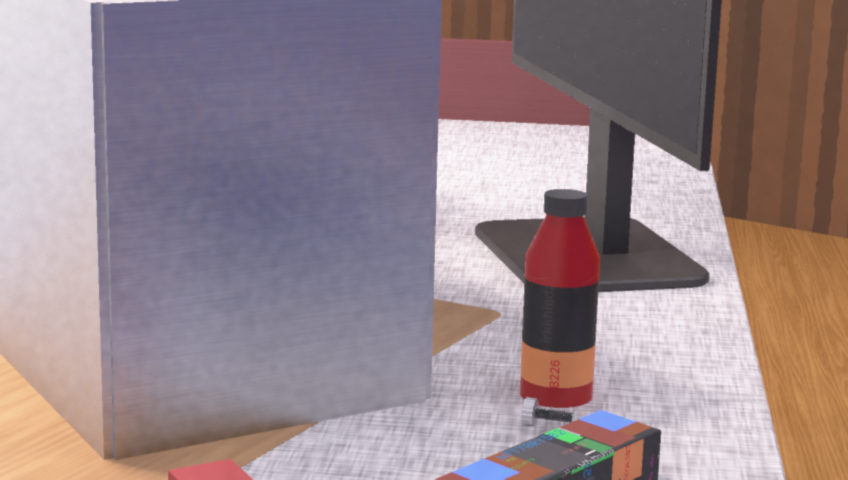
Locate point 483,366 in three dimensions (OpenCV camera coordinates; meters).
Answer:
(0.045, 0.095, 1.225)

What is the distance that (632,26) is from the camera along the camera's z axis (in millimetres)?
1369

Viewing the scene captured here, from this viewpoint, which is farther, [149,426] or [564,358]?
[564,358]

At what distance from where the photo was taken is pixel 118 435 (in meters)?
1.034

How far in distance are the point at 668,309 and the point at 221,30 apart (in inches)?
20.87

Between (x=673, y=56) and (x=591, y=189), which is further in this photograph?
(x=591, y=189)

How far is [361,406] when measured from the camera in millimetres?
1124

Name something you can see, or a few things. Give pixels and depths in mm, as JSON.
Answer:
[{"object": "bolt", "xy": [541, 413], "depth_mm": 1104}, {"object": "monitor", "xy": [633, 89], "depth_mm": 1373}]

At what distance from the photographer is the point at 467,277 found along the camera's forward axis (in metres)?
1.449

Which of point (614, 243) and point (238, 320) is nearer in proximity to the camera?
point (238, 320)

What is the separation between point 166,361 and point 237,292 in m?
0.063

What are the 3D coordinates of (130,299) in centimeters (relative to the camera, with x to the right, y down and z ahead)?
(-18.3, 3.7, 101.5)

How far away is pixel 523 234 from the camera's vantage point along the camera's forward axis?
1.557 m

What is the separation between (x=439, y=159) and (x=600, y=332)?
2.097ft

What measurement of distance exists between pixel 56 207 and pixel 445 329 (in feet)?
1.201

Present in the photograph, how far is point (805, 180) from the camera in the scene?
468.7 cm

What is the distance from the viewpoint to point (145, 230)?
1.009 meters

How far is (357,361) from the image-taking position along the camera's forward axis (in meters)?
1.113
